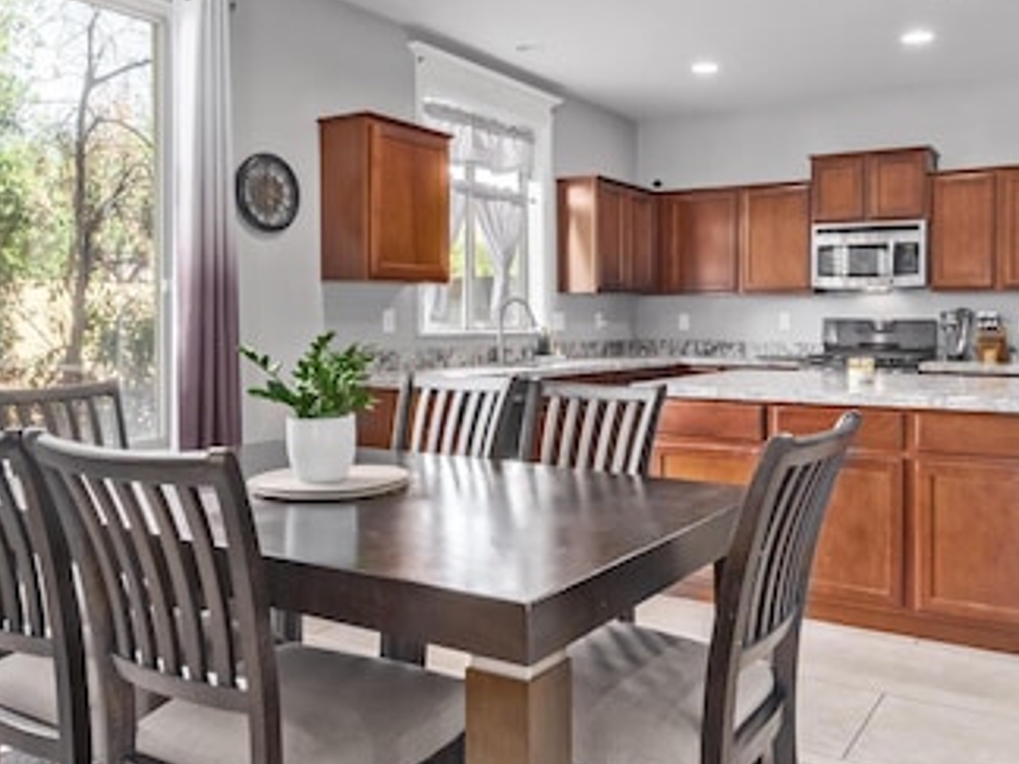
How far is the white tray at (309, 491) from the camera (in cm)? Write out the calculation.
Edge pixels: (248, 489), (409, 478)
Actual span: about 36.8 cm
Span in the image = sqrt((409 - 248)^2 + (489 - 478)^2) = 161 px
Focal length: about 960 px
Depth = focal length * actual span / span in the image = 960 * 36.8 / 161 = 219.4 cm
